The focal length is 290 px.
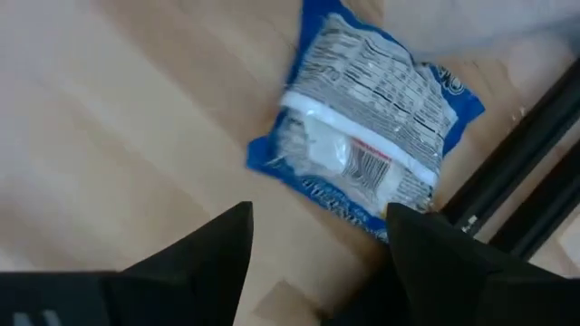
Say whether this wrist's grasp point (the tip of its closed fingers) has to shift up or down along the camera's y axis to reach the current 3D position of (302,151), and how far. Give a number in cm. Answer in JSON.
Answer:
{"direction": "up", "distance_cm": 2.6}

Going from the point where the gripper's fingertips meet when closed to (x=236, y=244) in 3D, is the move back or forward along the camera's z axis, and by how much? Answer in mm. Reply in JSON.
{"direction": "back", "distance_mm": 25}

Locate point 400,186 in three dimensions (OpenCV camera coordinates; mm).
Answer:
(62, 13, 172)

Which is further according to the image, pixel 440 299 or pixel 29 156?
pixel 29 156

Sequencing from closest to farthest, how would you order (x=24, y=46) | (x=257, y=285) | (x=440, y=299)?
(x=440, y=299) < (x=24, y=46) < (x=257, y=285)

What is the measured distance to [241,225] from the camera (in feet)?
0.291

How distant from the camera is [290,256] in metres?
0.199

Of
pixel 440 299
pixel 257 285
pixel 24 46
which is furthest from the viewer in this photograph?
pixel 257 285

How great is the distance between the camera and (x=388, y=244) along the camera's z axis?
221 millimetres

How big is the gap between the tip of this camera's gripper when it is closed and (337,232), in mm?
104

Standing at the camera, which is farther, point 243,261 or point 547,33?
point 547,33

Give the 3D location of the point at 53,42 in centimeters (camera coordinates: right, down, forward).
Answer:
(-12.1, -6.2, 14.5)

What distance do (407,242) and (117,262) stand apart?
0.163 metres

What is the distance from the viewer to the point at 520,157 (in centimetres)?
21.6

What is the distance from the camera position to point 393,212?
101mm

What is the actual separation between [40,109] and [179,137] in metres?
0.067

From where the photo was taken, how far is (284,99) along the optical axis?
0.520ft

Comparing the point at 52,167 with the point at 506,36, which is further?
the point at 506,36

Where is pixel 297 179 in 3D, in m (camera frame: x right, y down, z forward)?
(0.002, 0.008, 0.168)

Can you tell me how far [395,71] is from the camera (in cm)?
16.5

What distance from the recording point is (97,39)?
0.150 m

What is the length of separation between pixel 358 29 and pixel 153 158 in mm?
137

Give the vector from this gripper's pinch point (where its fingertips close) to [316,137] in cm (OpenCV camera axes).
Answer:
(0.1, -3.3, 4.5)

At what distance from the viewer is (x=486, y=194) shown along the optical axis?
8.39 inches

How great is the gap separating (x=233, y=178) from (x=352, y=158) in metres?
0.073

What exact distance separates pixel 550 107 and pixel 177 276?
0.914ft

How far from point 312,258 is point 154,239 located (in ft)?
0.336
